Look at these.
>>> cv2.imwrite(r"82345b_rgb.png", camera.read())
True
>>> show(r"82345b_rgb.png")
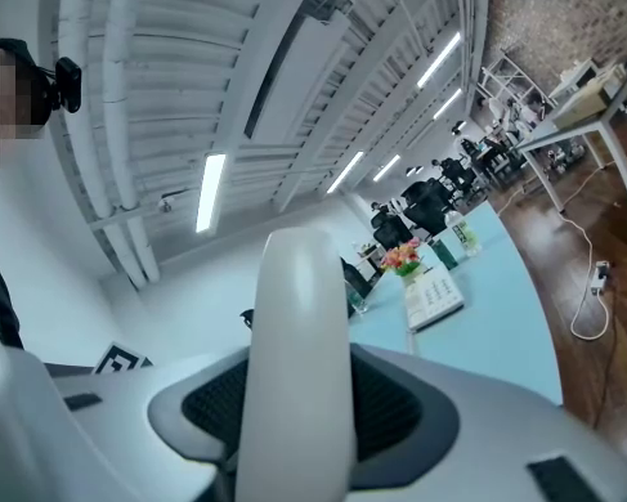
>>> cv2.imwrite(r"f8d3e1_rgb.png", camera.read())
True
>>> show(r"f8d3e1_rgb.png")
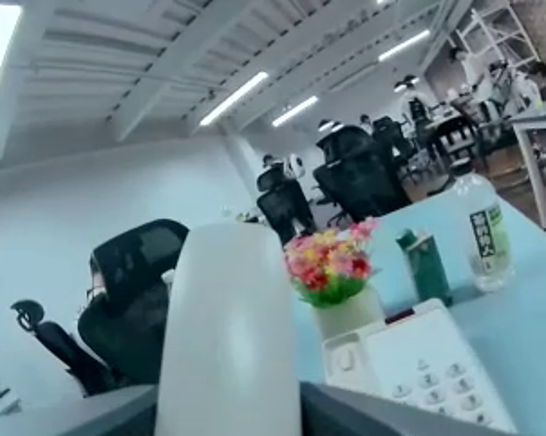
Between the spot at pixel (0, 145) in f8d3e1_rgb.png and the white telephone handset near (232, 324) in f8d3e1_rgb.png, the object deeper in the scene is the spot at pixel (0, 145) in f8d3e1_rgb.png.
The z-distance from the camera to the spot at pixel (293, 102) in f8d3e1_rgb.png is 4.92 meters.
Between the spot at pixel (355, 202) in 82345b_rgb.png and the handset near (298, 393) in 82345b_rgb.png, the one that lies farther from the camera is the spot at pixel (355, 202) in 82345b_rgb.png.
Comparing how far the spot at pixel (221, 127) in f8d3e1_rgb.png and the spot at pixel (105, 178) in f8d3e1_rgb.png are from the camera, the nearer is the spot at pixel (105, 178) in f8d3e1_rgb.png.
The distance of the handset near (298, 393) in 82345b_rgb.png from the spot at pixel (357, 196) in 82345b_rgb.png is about 5.39 meters.
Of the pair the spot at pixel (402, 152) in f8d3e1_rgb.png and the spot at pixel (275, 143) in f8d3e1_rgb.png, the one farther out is the spot at pixel (275, 143) in f8d3e1_rgb.png.
